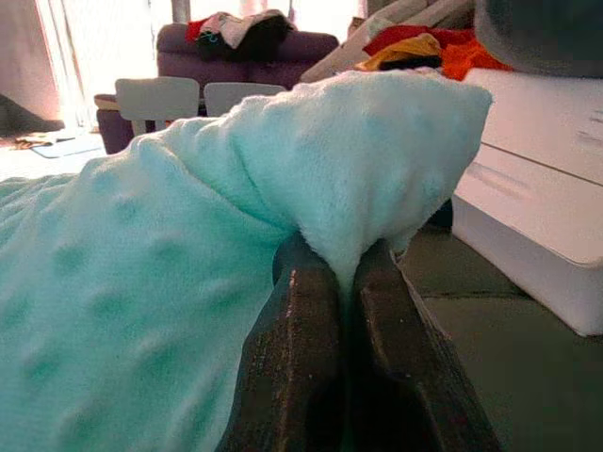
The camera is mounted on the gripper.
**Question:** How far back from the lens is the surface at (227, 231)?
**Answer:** ~4.0 in

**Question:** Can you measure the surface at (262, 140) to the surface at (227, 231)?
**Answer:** ~1.0 in

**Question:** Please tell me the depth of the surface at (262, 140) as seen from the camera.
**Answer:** ~4.0 in

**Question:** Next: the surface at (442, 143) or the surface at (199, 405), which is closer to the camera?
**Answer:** the surface at (199, 405)

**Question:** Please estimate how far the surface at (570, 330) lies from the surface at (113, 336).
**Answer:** ~21.9 in

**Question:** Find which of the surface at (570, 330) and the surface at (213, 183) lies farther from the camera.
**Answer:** the surface at (570, 330)

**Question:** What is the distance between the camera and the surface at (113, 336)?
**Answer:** ~3.5 in

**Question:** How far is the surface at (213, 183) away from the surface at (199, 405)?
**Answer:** ~2.2 in

